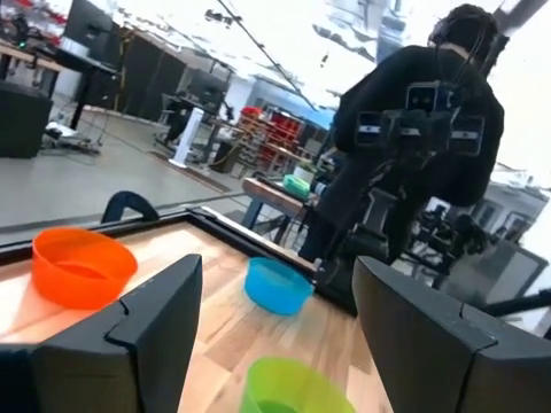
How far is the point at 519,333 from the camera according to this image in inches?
2.58

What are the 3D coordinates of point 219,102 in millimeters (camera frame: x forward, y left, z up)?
(5317, 808, 1494)

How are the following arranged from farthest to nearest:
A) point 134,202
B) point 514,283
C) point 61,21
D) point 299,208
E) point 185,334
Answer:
point 61,21
point 514,283
point 299,208
point 134,202
point 185,334

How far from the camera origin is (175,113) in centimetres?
545.3

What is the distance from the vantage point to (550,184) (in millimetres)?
4269

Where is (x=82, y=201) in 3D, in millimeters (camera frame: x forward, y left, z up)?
(3051, 1649, 44)

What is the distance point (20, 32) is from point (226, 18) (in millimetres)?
2833

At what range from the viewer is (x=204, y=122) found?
212.29 inches

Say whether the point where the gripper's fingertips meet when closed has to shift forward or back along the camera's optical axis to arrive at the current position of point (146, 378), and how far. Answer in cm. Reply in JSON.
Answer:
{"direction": "back", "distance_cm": 4.5}

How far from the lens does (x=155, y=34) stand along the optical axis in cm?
519.4

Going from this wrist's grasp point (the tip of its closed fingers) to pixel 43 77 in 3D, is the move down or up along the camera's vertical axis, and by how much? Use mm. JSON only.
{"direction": "up", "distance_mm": 1303}

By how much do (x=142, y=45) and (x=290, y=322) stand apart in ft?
17.94

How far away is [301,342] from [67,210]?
2748 mm

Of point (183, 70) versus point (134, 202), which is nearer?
point (134, 202)

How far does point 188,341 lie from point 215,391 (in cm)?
32.8

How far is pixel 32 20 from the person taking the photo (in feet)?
11.21

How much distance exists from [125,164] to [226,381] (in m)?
4.70

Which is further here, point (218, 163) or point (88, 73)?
point (218, 163)

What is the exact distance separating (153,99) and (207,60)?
965mm

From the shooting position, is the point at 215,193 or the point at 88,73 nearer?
the point at 88,73

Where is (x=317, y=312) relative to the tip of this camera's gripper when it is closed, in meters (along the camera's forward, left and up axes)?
(0.587, -0.074, -0.178)

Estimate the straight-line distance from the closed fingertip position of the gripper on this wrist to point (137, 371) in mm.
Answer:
56

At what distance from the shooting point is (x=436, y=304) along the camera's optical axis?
7.6cm

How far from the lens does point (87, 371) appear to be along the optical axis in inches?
1.79

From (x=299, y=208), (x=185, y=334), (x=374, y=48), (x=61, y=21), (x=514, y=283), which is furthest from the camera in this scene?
(x=374, y=48)

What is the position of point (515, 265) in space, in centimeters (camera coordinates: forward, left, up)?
(234.3, -145.8, -36.0)

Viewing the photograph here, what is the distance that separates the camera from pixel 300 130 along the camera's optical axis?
17.414ft
